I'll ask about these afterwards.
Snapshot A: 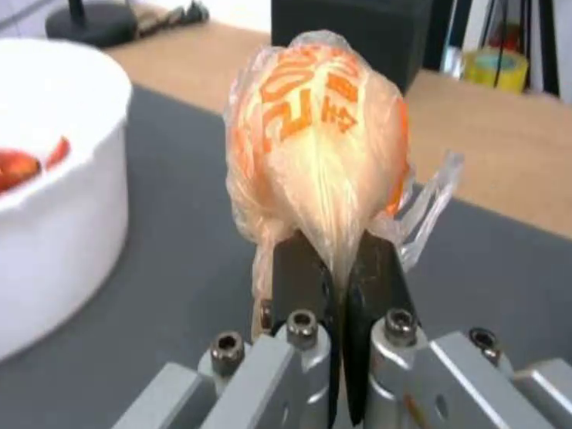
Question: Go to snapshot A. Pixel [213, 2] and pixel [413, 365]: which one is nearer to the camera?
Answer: Pixel [413, 365].

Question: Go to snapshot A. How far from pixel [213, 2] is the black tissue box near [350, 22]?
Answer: 0.35 m.

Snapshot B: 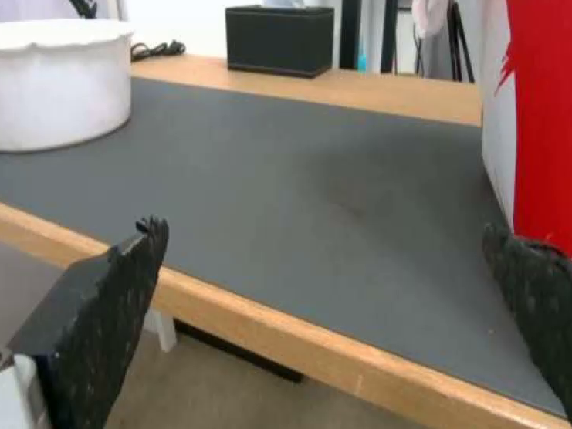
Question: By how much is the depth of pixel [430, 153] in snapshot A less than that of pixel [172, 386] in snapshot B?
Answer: 0.81 m.

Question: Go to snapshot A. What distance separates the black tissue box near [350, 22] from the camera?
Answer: 0.49 m.

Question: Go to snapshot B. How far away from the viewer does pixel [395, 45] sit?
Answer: 1.48 m.

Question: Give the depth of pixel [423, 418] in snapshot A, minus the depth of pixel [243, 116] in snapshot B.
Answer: -0.48 m.

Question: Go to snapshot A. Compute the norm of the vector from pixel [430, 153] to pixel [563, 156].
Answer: 0.14 m.

